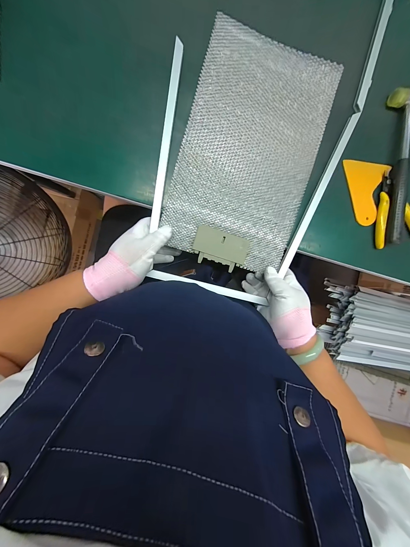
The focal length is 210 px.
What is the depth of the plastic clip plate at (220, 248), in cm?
33.1
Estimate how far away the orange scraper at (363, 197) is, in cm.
34.6
